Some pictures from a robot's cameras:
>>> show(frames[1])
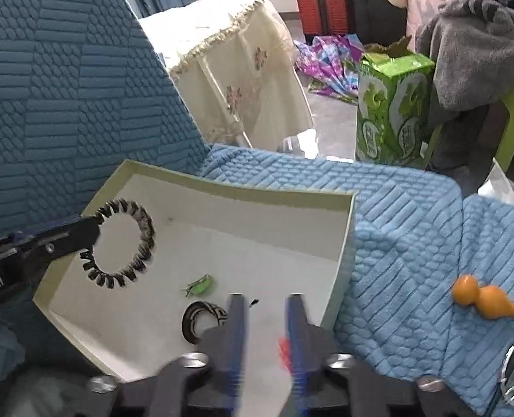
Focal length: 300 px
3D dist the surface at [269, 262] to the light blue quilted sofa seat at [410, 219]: 0.159 m
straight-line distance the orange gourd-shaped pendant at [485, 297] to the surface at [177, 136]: 0.399 m
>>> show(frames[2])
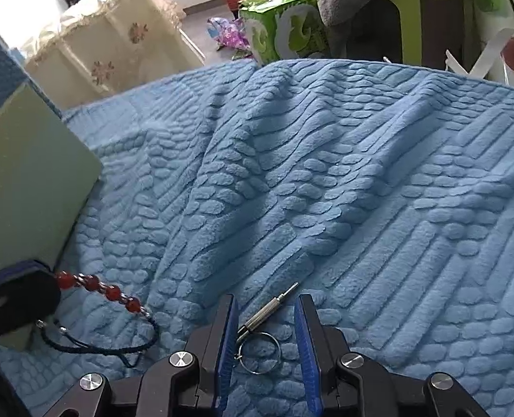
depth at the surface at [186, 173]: 0.195 m
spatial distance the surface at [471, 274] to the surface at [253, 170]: 0.134 m
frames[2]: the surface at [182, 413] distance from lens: 0.063 m
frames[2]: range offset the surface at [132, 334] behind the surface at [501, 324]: 0.045 m
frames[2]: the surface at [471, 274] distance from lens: 0.113 m
